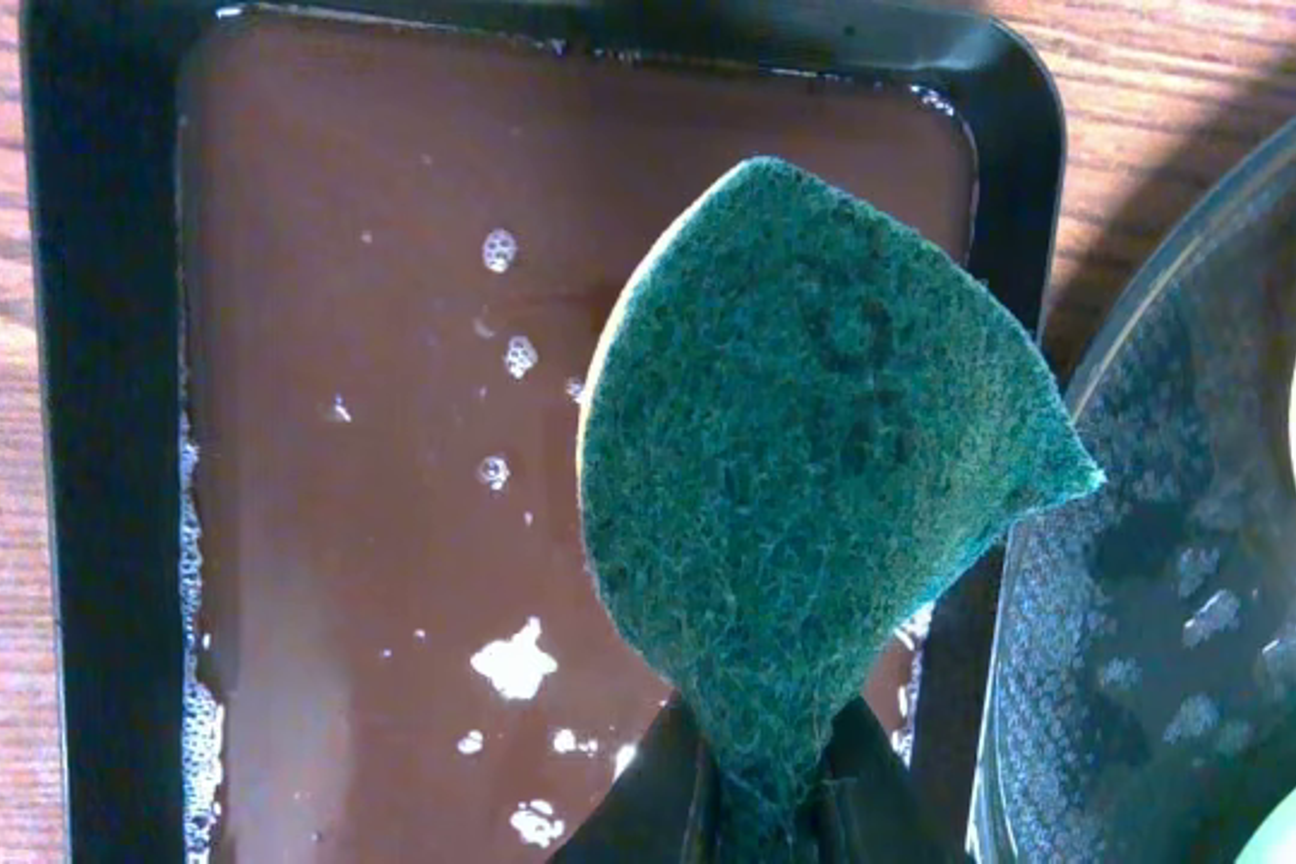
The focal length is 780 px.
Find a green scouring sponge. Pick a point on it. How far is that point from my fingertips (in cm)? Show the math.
Where the fingertips would meet: at (757, 709), depth ≈ 9.5 cm
Green scouring sponge: at (807, 457), depth ≈ 8.1 cm
Forward = object depth - fingertip depth = 8.1 - 9.5 = -1.4 cm
Right of the fingertips ≈ 0.5 cm
Down from the fingertips ≈ -3.1 cm
Distance = √(forward² + right² + down²) = √((-1.4)² + 0.5² + (-3.1)²) = 3.4 cm
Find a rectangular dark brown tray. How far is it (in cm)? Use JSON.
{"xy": [351, 411], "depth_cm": 17.7}
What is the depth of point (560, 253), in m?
0.18
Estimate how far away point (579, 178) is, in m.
0.18
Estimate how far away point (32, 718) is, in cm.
18.4
